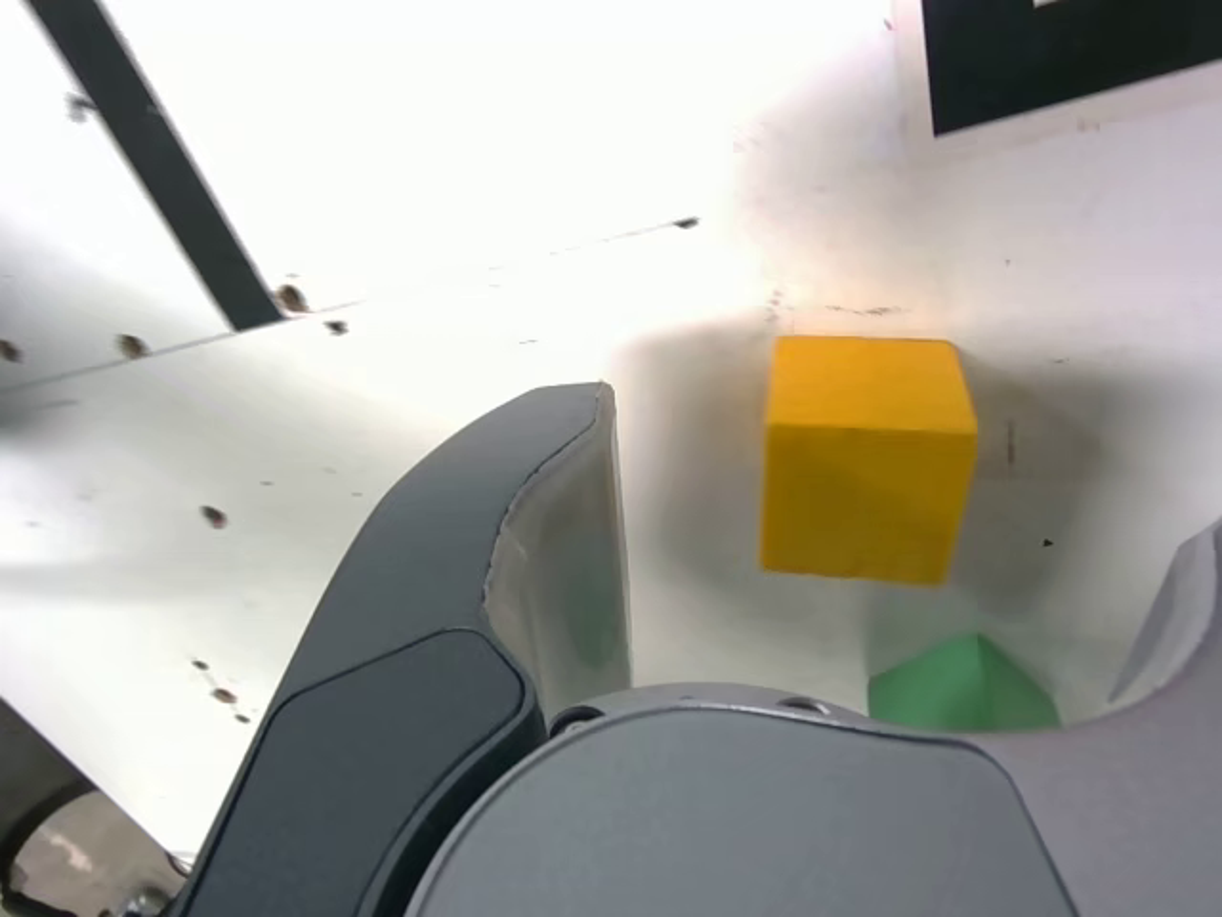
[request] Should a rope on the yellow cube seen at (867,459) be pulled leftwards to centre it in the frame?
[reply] yes
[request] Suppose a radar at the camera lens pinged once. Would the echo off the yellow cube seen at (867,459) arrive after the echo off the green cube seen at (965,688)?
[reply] no
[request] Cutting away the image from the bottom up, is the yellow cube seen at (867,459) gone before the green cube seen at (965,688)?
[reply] no
